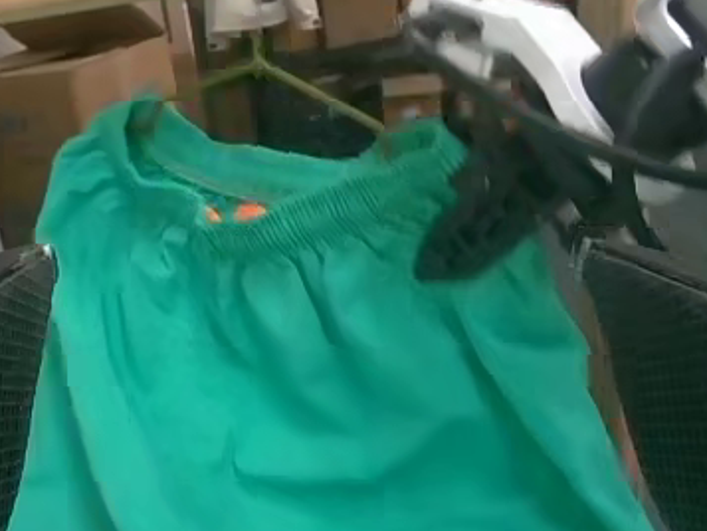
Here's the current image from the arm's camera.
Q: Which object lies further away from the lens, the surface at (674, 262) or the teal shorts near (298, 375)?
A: It's the teal shorts near (298, 375).
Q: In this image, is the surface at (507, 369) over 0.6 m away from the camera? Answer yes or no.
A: no
